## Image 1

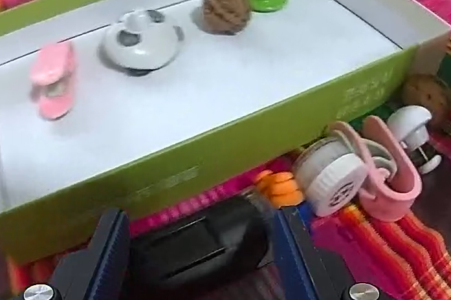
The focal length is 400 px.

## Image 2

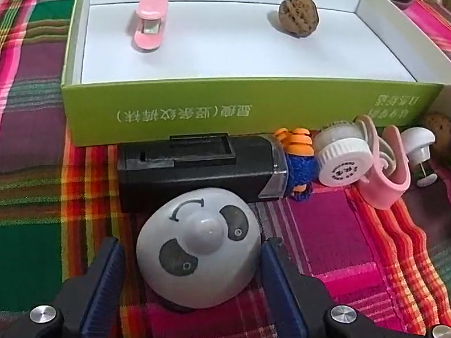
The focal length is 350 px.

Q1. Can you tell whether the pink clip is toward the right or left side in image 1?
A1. Left.

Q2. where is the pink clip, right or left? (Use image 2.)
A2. Left.

